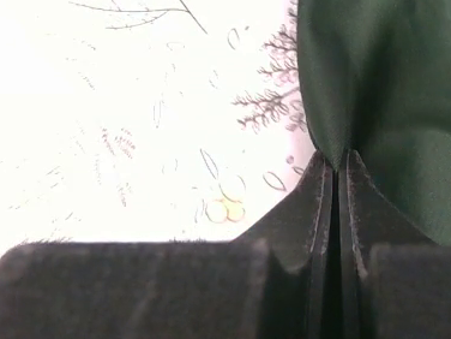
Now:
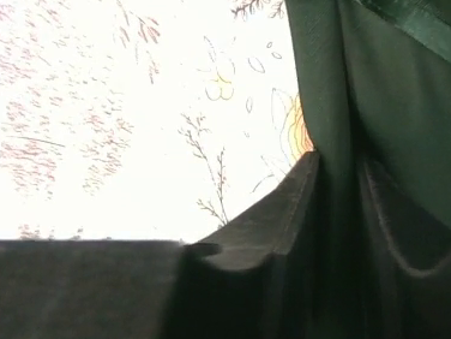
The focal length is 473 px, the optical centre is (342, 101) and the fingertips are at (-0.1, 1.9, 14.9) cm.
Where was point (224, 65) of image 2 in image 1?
[231, 182]
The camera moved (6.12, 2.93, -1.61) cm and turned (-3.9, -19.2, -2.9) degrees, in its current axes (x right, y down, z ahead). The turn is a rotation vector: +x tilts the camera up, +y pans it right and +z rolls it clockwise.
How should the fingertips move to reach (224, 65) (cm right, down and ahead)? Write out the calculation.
In image 1: (231, 182)
Lens distortion: small
With the camera's turn undone = (231, 182) rotated by (3.9, 19.2, 2.9) degrees = (389, 146)
Disparity in x = 389 - 224 = 165 px
Pixels from centre = 389 - 342 = 47 px
Depth = (focal length * move right - pixels from centre * move ahead) / disparity = (473 * 6.12 - 47 * (-1.61)) / 165 = (2894.76 - (-75.67)) / 165 = 2970.43 / 165 = 18.0 cm
Right of the camera = (x - centre x) * depth / focal length = (224 - 342) * 18.0 / 473 = -4.5 cm
Down from the camera = (y - centre y) * depth / focal length = (65 - 101) * 18.0 / 473 = -1.4 cm
From the fingertips = (right, down, depth) - fingertips = (-4.5, -1.4, 18.0) - (-0.1, 1.9, 14.9) = (-4.4, -3.3, 3.1) cm
Would closing now pinch that exact spot? no
